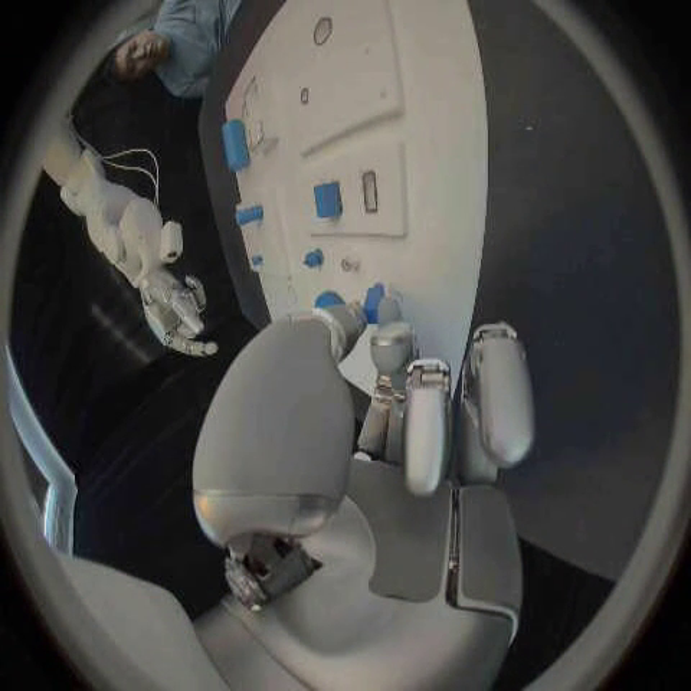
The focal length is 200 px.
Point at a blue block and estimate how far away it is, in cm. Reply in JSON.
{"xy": [327, 197], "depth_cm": 13.1}
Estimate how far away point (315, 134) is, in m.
0.13
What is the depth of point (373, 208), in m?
0.12
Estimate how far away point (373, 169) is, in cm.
11.2
